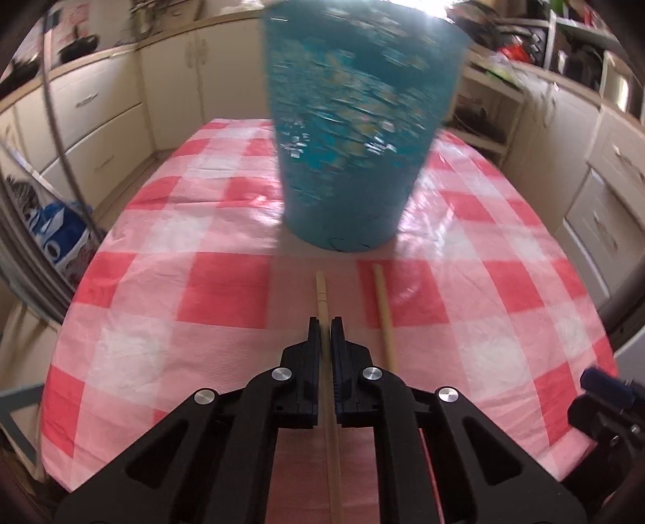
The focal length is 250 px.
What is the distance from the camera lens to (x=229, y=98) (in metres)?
0.962

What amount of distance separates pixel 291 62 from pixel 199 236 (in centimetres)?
14.1

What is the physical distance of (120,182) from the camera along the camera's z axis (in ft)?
3.014

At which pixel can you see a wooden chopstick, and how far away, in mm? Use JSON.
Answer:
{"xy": [323, 298], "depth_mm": 150}

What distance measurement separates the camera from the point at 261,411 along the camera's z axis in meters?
0.061

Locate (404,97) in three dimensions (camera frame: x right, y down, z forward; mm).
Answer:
(39, -76, 92)

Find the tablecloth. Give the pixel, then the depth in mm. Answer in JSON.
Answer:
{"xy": [169, 282], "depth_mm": 146}

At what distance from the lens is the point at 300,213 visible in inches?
6.61

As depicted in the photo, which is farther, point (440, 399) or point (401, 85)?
point (401, 85)

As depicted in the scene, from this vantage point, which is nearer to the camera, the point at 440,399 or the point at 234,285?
the point at 440,399

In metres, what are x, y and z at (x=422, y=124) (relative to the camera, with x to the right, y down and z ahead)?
(0.053, -0.072, 0.108)

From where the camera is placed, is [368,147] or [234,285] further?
[234,285]

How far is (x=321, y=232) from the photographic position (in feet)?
0.557

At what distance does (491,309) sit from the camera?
0.149m

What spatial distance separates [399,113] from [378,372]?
0.370 feet

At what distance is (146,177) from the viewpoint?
105.9 centimetres

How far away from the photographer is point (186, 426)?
0.053 metres

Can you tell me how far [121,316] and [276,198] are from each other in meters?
0.162

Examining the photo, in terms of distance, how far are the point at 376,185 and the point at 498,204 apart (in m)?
0.226
